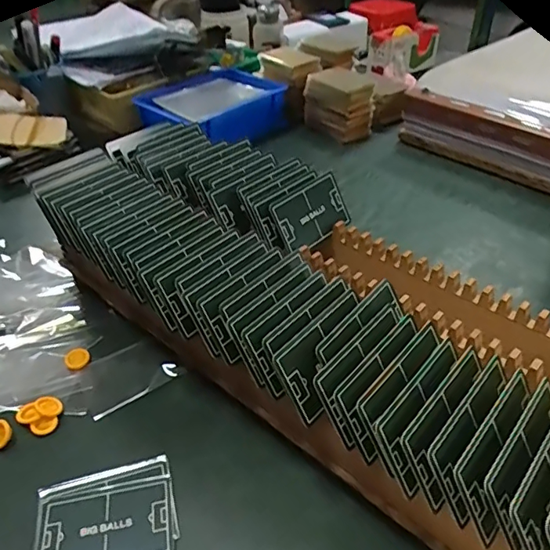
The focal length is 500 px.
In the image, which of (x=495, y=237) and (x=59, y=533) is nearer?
(x=59, y=533)

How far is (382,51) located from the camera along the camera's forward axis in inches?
35.39

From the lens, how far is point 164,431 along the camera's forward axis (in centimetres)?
38.0

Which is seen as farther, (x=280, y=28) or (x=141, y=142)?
(x=280, y=28)

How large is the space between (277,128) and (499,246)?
42.2 cm

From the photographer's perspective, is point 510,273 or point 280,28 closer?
point 510,273

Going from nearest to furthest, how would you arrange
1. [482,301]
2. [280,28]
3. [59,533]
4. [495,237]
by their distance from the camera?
[59,533] → [482,301] → [495,237] → [280,28]

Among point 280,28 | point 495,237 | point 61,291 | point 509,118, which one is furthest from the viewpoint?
point 280,28

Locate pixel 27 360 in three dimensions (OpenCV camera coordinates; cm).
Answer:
(-21.6, 7.4, 43.9)

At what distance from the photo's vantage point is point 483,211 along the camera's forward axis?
60.3 centimetres

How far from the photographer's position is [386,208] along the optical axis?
2.028 ft

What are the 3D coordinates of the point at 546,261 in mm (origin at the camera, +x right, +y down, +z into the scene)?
(281, -14, 520)

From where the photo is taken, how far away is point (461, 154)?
0.698 m

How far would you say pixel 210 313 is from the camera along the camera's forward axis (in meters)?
0.341

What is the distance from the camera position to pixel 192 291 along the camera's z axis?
1.131ft

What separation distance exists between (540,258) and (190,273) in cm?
37.4

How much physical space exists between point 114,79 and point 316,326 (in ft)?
2.038

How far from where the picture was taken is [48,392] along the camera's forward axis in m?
0.414

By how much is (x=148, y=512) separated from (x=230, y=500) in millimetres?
55

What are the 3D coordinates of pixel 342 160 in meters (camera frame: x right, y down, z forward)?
(0.097, -0.165, 0.721)

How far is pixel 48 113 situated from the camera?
2.402ft

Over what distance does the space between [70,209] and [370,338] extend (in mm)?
279
